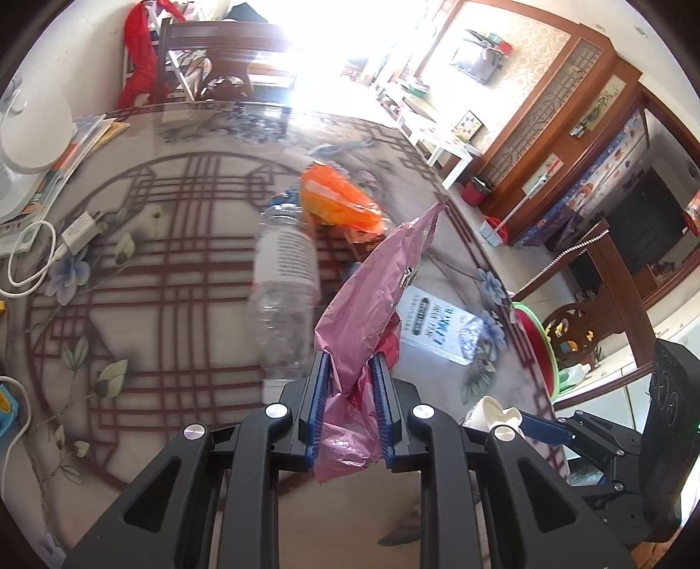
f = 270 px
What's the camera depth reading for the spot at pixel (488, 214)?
Approximately 87.7 in
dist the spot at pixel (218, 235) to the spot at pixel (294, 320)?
Approximately 5.6 in
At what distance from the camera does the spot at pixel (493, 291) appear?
Approximately 15.1 in
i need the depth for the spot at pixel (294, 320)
Approximately 7.7 in
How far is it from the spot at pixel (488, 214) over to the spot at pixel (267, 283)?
Approximately 101.1 in
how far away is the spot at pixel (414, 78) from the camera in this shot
Approximately 108.8 in
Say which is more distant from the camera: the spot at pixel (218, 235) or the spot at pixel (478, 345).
The spot at pixel (478, 345)
